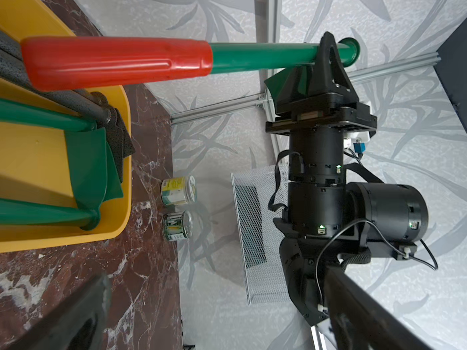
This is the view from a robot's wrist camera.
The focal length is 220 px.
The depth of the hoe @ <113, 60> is 129 millimeters.
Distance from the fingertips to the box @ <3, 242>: 192 millimeters.
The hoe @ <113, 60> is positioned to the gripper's left.
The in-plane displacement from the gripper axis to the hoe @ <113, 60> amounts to 60 millimeters to the left and 75 millimeters up.
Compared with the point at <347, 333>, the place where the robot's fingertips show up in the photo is higher.
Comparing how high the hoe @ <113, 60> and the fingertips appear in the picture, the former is higher.
